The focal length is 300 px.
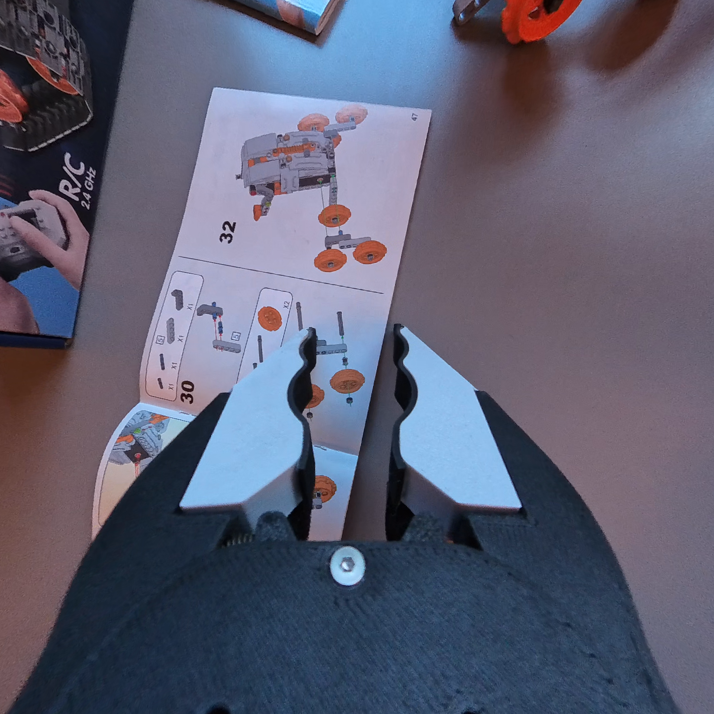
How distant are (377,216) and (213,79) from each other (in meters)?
0.13

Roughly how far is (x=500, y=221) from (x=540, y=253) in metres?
0.03

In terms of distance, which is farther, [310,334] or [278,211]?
[278,211]

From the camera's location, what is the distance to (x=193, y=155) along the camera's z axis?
0.17m

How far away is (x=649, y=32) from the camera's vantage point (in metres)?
0.15

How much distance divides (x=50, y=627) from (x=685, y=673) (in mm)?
314

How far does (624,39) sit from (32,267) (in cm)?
31.5

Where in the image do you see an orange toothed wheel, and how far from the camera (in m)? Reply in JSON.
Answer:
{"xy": [537, 19], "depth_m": 0.142}

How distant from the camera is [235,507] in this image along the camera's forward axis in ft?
0.21

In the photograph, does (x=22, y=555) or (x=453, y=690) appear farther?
(x=22, y=555)

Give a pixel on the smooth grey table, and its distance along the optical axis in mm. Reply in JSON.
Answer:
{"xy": [560, 270], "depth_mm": 148}

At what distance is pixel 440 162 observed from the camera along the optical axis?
0.16 metres

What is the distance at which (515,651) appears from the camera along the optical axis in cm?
4.1

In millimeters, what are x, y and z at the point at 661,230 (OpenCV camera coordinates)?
(146, -61, 144)

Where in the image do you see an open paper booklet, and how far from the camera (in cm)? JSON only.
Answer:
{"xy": [308, 193], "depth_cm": 16.2}

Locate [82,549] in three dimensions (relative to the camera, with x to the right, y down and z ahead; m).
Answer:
(-0.151, 0.106, 0.165)

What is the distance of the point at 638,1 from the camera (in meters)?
0.15

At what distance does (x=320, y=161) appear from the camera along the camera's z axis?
0.16 metres

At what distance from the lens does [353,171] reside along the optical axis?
160mm

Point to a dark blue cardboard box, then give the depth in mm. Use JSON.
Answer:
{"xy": [42, 216], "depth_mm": 148}

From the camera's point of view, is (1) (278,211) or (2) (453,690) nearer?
(2) (453,690)
